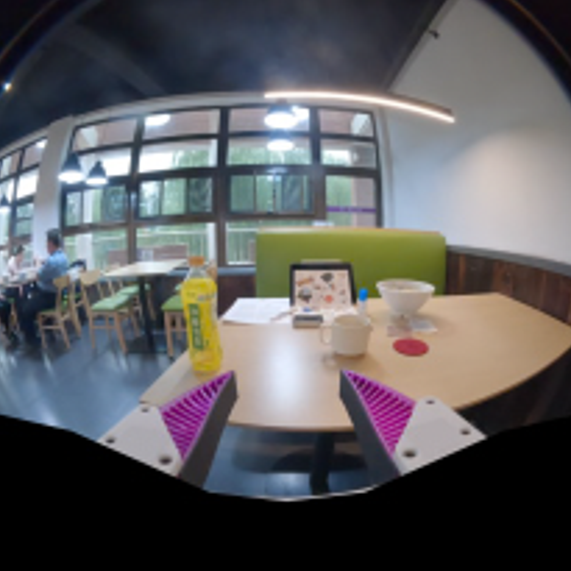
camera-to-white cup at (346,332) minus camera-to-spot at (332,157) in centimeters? -275 centimeters
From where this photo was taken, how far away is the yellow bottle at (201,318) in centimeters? 44 centimeters
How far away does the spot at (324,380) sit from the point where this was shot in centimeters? 43 centimeters
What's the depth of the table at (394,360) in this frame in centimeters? 47 centimeters
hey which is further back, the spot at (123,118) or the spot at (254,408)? The spot at (123,118)
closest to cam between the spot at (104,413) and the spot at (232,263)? The spot at (104,413)
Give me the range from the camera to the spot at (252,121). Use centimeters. 302 centimeters
